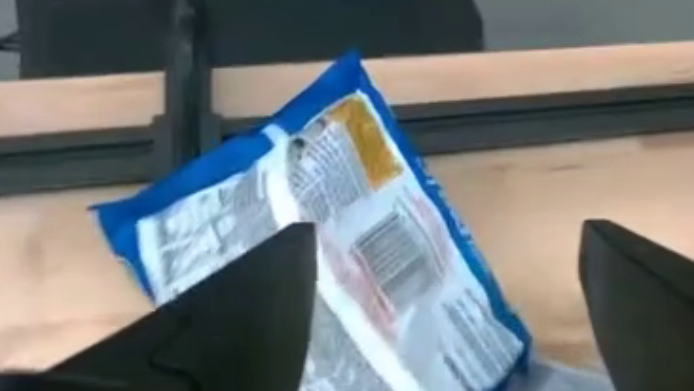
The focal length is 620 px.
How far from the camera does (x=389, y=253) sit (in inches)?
9.26

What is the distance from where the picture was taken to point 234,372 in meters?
0.070

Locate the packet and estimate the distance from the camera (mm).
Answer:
[342, 260], 234 mm

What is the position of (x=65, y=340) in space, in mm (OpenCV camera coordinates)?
(-104, 54, 244)

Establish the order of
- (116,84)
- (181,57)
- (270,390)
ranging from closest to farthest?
(270,390) < (181,57) < (116,84)

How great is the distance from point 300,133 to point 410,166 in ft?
0.143

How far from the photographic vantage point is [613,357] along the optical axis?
9.3 centimetres

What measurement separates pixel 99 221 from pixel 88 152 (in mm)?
26

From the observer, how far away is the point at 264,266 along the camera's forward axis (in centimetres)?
8.7

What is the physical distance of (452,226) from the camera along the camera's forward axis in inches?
9.43

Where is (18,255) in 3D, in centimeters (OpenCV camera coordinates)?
(-12.4, 2.2, 24.6)

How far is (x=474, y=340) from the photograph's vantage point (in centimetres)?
24.3

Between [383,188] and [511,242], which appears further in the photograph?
[511,242]

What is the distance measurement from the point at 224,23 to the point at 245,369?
586mm

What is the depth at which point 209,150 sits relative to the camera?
23.0cm

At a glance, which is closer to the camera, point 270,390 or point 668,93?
point 270,390

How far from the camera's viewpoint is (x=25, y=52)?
0.599 metres

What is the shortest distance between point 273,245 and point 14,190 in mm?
187
